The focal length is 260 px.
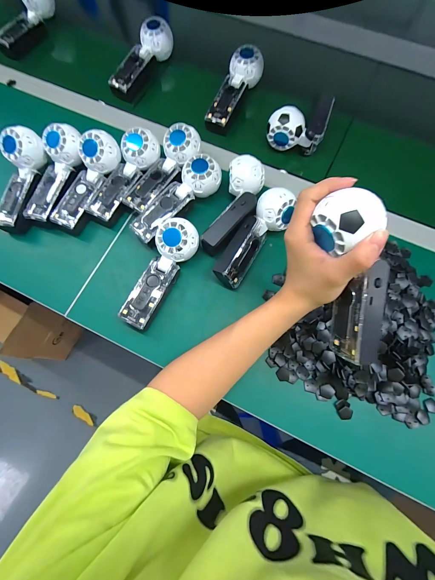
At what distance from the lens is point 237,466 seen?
38.8 cm

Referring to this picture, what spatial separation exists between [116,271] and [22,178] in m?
0.225

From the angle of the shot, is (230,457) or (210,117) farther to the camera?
(210,117)

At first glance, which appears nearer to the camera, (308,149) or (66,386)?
(308,149)

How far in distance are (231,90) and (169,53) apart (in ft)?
0.595

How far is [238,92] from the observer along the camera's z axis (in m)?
0.477

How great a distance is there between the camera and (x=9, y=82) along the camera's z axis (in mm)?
525

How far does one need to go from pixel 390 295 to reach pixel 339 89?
491mm

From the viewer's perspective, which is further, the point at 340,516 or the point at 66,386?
the point at 66,386

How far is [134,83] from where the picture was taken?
0.521m

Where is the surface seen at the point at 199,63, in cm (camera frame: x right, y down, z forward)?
(-4.1, -51.1, 58.3)

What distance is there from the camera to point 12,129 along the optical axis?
0.400 meters

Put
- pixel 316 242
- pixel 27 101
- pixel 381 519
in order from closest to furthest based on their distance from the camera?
pixel 316 242 → pixel 381 519 → pixel 27 101

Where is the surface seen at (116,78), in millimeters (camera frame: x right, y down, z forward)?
(-196, -410, 501)

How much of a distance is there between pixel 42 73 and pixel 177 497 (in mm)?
882

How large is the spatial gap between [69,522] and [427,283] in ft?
1.705

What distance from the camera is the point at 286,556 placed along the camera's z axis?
251 mm

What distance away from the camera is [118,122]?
0.523 m

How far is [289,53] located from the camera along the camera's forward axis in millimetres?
603

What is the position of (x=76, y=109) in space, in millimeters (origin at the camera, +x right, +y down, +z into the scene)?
(-279, -358, 512)

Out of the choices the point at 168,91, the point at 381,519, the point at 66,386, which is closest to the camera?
the point at 381,519

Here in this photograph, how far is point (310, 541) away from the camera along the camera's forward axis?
27.6 centimetres

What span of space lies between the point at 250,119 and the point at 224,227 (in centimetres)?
31.5
